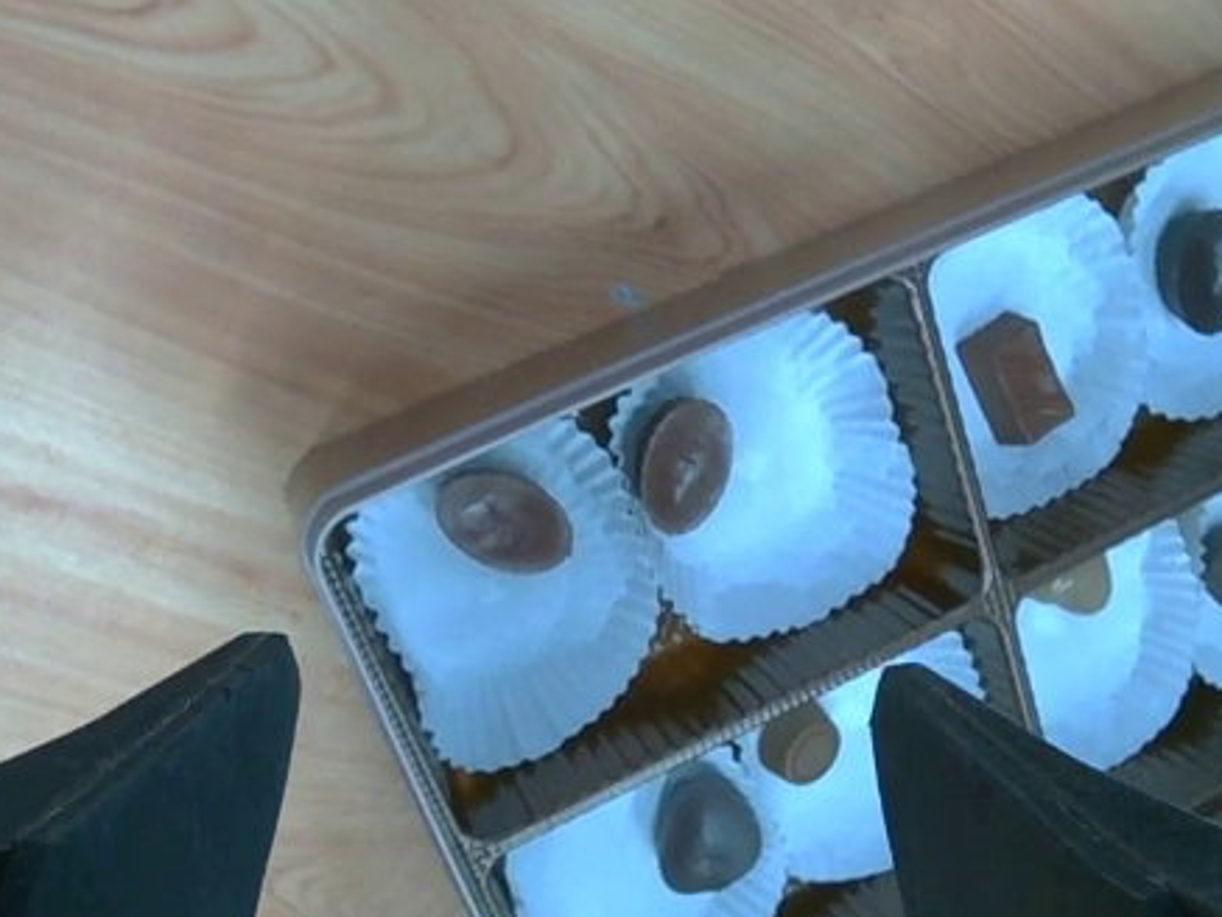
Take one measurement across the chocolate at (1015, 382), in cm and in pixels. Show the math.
Actual size ≈ 3.7 cm
Opposite edges: (987, 323), (1041, 436)
Size in the image = √((1041 − 987)² + (436 − 323)²) = 125 px
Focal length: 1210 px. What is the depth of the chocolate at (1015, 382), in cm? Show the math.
Distance = focal length × actual size / size in the image = 1210 × 3.7 / 125 = 35.8 cm
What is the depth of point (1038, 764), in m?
0.105
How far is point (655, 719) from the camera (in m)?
0.321
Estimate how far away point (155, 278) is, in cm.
28.9
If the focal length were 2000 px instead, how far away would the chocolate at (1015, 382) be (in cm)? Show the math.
Distance = focal length × actual size / size in the image = 2000 × 3.7 / 125 = 59.2 cm
